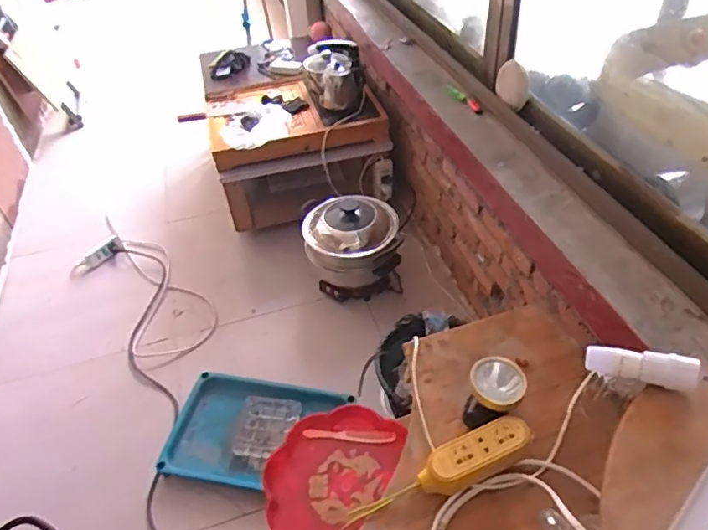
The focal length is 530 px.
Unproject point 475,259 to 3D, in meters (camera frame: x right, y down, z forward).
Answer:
(0.336, -0.015, 1.474)

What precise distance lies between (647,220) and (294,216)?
121.1 centimetres

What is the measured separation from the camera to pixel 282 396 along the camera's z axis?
1.394m

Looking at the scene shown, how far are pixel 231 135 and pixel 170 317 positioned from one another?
0.602 meters

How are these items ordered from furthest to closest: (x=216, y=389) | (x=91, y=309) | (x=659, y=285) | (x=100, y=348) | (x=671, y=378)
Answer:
(x=91, y=309)
(x=100, y=348)
(x=216, y=389)
(x=659, y=285)
(x=671, y=378)

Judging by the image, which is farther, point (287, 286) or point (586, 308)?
point (287, 286)

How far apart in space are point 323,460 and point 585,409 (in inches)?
18.01

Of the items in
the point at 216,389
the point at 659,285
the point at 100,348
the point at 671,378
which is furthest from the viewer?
the point at 100,348

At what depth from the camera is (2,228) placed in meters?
1.887

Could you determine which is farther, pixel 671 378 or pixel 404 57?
pixel 404 57

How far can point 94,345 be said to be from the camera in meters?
1.640

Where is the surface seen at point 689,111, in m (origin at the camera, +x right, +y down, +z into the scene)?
(0.582, -0.267, 0.917)

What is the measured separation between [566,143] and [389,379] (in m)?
0.636

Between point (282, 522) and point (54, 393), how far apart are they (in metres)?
0.916

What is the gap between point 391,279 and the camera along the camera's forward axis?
1598 millimetres

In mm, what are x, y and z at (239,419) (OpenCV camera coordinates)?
(-296, 396, 1381)

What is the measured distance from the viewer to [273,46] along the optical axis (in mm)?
2082

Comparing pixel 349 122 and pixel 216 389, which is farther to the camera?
pixel 349 122

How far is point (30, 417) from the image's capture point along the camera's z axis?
142.6cm

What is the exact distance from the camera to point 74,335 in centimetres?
172.7

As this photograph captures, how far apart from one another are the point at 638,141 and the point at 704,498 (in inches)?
26.07

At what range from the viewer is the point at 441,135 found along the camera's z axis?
1317 mm

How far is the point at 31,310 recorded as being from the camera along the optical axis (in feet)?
5.746
